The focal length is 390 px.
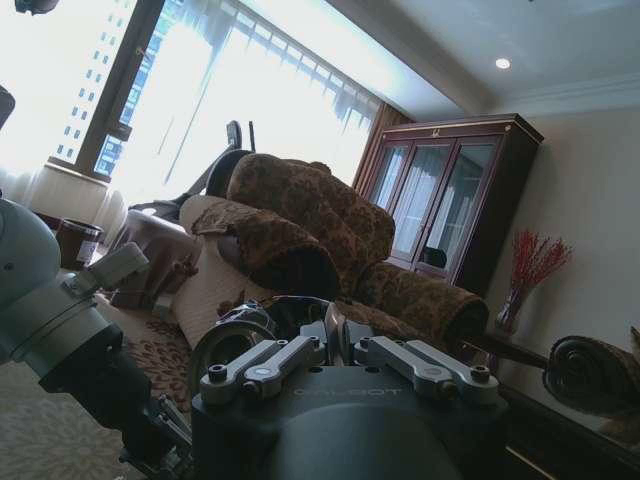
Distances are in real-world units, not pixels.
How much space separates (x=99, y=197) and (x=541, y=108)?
3609 mm

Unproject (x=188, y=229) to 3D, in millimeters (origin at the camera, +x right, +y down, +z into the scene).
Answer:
(-519, -58, 1604)

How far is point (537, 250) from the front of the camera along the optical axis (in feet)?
8.730

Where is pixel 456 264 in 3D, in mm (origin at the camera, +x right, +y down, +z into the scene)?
(1021, 151, 2812)

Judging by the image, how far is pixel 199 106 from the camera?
3.255 meters

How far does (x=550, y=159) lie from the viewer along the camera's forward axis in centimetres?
288.9

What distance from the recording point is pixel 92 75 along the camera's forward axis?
2.874m

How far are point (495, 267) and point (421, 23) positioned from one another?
1.910 metres

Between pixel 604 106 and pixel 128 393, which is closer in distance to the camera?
pixel 128 393

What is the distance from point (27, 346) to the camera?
0.283 metres

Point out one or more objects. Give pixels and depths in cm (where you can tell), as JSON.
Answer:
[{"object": "glass-fronted cabinet", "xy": [445, 205]}, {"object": "armchair", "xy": [301, 241], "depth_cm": 110.1}]

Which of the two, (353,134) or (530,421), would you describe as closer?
(530,421)

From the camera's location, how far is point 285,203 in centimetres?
172.9

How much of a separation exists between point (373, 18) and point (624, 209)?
2120 millimetres

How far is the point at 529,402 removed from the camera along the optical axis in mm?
653

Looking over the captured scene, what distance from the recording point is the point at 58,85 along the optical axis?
2780mm

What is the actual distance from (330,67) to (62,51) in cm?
219.8

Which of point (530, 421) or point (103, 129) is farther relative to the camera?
point (103, 129)
